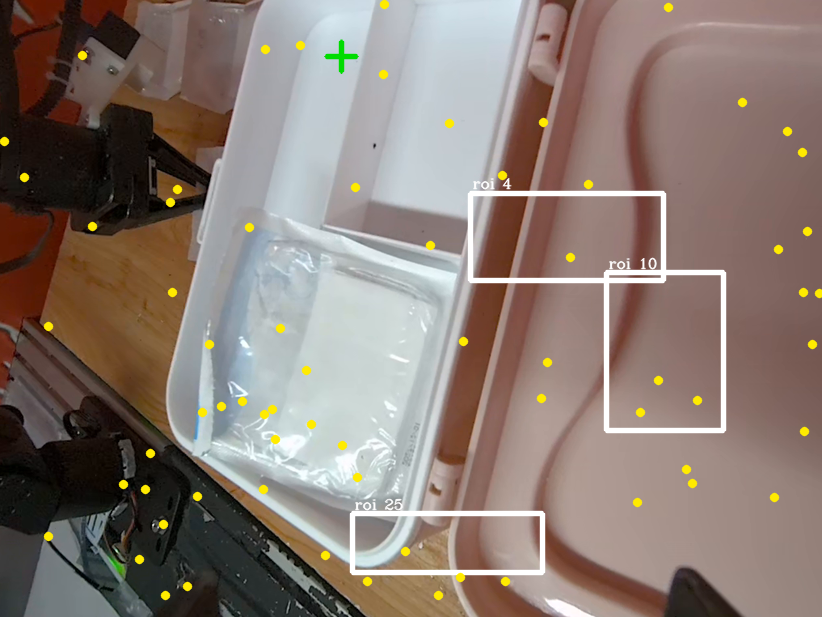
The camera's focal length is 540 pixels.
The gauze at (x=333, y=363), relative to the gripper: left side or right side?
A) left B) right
A) left
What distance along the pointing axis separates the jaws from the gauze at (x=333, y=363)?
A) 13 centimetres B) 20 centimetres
A) 13 centimetres
